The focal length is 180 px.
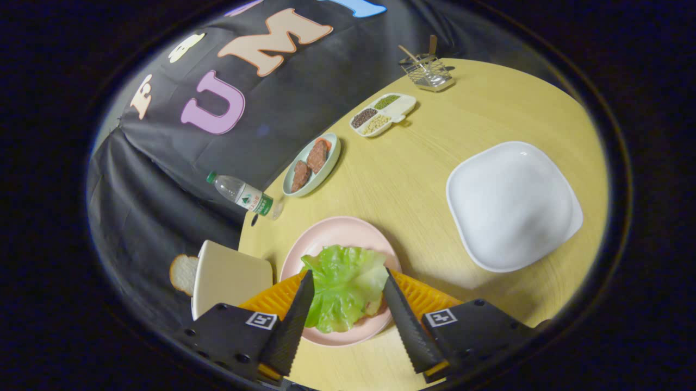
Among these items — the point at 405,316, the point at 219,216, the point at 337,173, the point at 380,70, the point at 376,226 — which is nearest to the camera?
the point at 405,316

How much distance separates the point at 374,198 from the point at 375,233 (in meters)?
0.082

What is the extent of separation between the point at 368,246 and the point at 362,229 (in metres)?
0.027

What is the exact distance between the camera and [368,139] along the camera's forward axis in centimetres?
37.0

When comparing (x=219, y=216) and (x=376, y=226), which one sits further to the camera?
(x=219, y=216)

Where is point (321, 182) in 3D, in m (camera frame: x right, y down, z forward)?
(-0.072, -0.051, 0.396)

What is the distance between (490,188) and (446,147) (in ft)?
0.352

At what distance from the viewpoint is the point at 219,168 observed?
0.669m

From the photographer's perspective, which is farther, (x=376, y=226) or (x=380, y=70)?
(x=380, y=70)

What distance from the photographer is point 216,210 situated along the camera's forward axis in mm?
757

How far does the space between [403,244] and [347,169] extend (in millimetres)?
223

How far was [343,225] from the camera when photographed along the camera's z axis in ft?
0.798

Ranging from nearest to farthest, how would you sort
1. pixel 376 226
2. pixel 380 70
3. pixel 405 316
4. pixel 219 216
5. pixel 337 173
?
pixel 405 316 < pixel 376 226 < pixel 337 173 < pixel 380 70 < pixel 219 216

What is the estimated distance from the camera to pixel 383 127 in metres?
0.331

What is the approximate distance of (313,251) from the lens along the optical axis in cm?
26.3

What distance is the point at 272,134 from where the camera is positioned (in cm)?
64.9

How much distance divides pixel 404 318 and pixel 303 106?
766mm

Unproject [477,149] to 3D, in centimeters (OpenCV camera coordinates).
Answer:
(16.5, -8.1, 18.8)

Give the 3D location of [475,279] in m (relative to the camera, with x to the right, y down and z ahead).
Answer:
(0.113, 0.082, 0.122)

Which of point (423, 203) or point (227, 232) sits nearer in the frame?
point (423, 203)

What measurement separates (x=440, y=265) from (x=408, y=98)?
0.396 metres

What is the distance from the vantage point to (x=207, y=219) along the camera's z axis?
27.02 inches

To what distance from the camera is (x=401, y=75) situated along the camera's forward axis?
53.4cm
